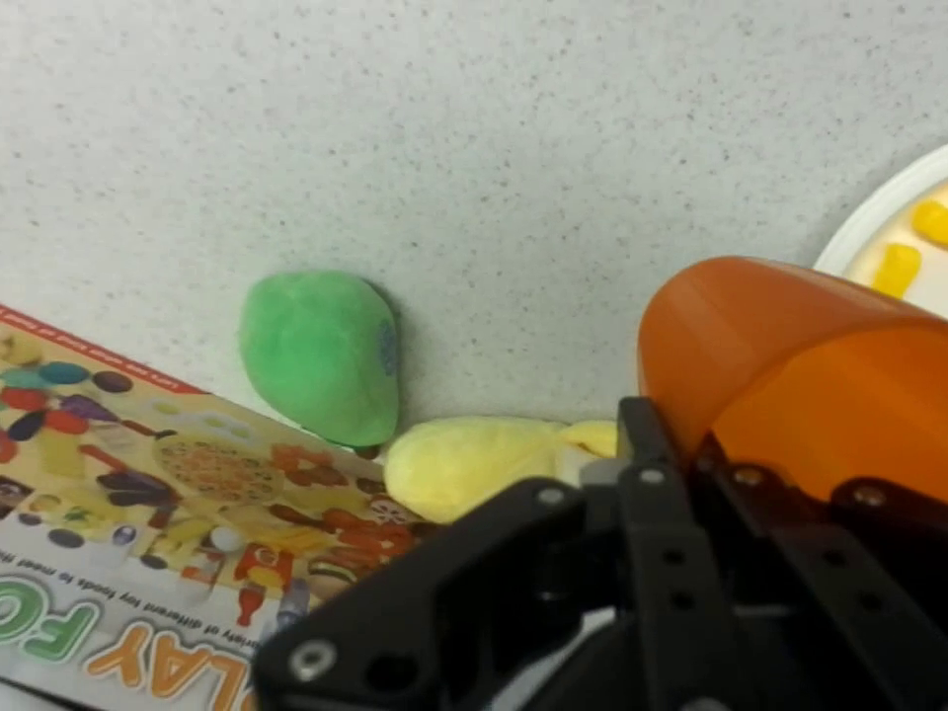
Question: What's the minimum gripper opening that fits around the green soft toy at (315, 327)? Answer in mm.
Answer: about 61 millimeters

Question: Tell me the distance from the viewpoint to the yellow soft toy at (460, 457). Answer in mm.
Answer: about 318 millimeters

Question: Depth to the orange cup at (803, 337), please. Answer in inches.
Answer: about 5.4 inches

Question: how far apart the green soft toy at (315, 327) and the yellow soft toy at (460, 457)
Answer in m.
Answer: about 0.087 meters

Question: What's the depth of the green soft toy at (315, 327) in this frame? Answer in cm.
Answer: about 27.6 centimeters

